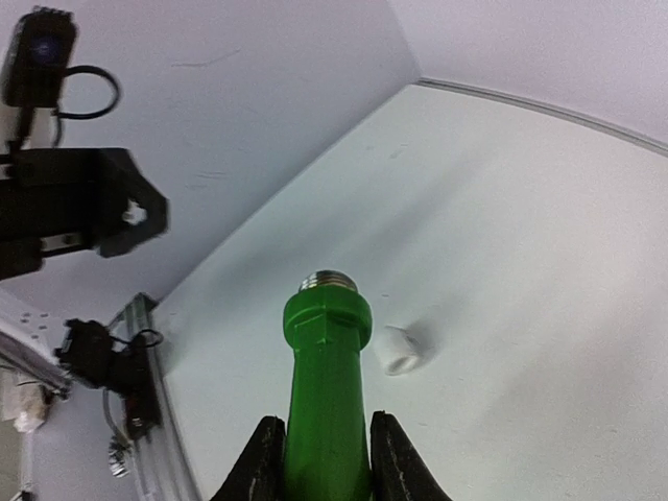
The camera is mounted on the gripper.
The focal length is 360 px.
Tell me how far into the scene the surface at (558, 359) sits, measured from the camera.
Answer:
26.6 centimetres.
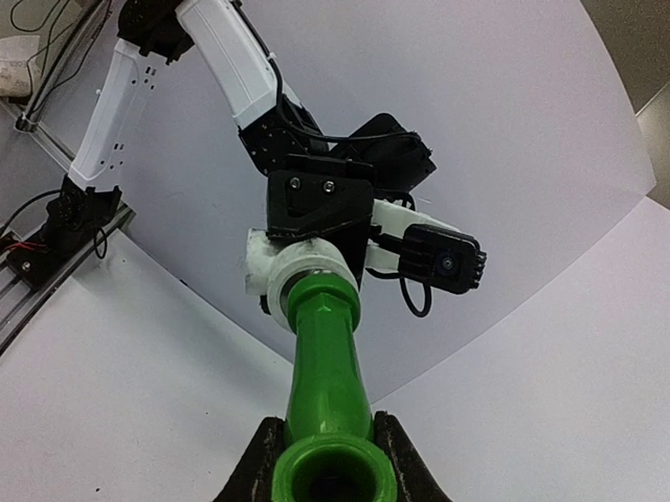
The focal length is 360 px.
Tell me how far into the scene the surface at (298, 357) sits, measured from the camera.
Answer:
10.3 centimetres.
